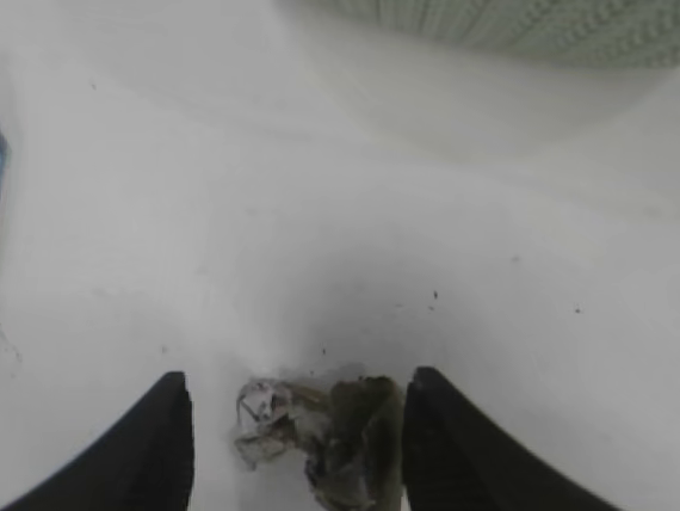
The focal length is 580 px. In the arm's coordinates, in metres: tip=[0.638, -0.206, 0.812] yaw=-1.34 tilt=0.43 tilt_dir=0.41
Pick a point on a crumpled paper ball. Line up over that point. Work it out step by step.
Crumpled paper ball: pixel (328, 460)
Spot straight below the gripper: (301, 364)
Offset right in the picture: about 0.007 m
Offset up in the picture: about -0.014 m
Picture right, in the arm's axes = (cos(yaw), sin(yaw)) = (cos(-1.34), sin(-1.34)) = (0.229, -0.973)
Picture up, in the arm's axes = (-sin(yaw), cos(yaw)) = (0.973, 0.229)
Move = offset right * picture right + offset up * picture up = 0.007 * (0.229, -0.973) + (-0.014) * (0.973, 0.229) = (-0.012, -0.010) m
Target = tip + move = (0.638, -0.206) + (-0.012, -0.010) = (0.626, -0.216) m
Distance to move = sqrt((-0.012)^2 + (-0.010)^2) = 0.016 m
Lined up to begin with (within 0.02 m)? 0.016 < 0.02, so yes
